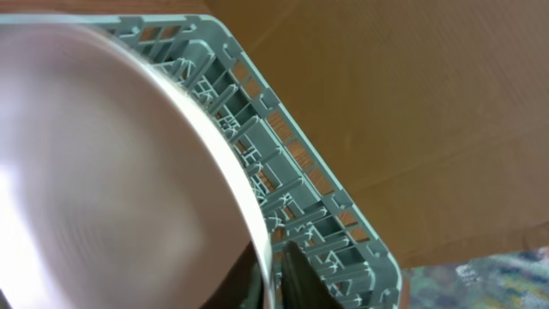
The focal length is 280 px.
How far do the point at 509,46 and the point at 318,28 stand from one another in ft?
0.934

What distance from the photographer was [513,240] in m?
0.481

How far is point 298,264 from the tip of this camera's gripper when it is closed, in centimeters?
2.3

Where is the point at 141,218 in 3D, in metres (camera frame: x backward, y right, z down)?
(-0.116, -0.055, 0.027)

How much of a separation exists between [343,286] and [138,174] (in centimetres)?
41.8

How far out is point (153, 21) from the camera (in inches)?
12.83

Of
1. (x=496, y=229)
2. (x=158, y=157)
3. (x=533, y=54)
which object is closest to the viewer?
(x=158, y=157)

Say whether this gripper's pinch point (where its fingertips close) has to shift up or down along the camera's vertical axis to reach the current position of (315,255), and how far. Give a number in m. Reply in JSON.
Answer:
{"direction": "down", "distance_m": 0.120}

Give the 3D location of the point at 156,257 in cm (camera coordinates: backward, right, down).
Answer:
(-11.7, -4.9, 4.4)

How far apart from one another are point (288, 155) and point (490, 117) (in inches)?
12.53

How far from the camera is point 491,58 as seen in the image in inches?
15.69

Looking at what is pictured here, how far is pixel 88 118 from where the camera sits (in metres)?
0.108

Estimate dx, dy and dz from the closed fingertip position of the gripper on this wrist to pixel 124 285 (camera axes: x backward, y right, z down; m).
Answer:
(-0.031, -0.067, 0.025)

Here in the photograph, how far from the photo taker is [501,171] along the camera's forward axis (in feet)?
1.472

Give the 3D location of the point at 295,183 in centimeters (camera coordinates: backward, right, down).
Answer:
(-43.7, 3.7, 4.7)

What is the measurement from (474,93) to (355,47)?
20.0 cm

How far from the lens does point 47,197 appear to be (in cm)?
12.5

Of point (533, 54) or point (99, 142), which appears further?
point (533, 54)

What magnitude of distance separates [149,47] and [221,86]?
121mm

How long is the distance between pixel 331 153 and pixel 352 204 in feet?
0.612

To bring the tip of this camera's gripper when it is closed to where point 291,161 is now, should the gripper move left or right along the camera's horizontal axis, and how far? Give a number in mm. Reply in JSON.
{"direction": "right", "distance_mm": 30}

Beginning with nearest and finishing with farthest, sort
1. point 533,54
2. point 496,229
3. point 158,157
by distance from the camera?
1. point 158,157
2. point 533,54
3. point 496,229

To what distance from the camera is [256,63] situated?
1.948 feet

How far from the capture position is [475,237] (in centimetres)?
51.1

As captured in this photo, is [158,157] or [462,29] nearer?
[158,157]

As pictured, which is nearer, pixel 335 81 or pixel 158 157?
pixel 158 157

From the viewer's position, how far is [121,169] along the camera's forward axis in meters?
0.112
